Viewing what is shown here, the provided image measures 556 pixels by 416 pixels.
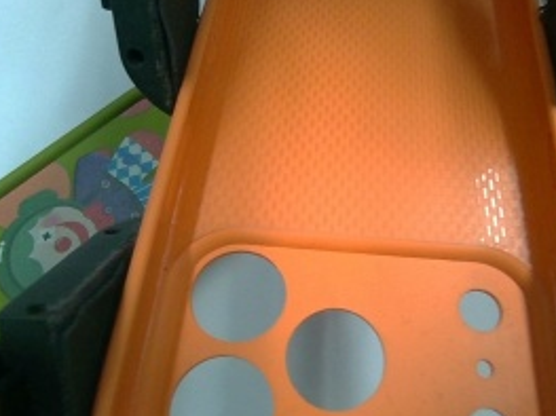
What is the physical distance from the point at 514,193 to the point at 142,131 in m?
0.150

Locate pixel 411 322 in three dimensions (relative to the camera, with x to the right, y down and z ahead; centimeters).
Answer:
(2.3, 2.0, 7.7)

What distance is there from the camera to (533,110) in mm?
84

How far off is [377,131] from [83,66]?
0.173m

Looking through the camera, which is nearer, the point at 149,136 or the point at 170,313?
the point at 170,313

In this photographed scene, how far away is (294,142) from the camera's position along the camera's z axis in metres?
0.093

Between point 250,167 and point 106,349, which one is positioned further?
point 250,167

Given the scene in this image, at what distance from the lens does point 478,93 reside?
95 mm

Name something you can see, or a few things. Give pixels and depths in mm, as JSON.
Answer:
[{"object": "case", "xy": [351, 165], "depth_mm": 90}]

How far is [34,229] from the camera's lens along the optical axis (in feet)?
0.589

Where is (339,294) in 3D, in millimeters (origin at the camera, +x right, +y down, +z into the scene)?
(11, 15, 79)

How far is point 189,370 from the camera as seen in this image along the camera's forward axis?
76 millimetres

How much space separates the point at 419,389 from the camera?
0.072 meters

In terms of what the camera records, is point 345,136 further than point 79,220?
No

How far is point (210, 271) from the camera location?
8.4 centimetres

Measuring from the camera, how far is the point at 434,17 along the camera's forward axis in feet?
0.340

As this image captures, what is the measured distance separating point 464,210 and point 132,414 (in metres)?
0.067

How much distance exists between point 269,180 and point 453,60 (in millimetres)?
50
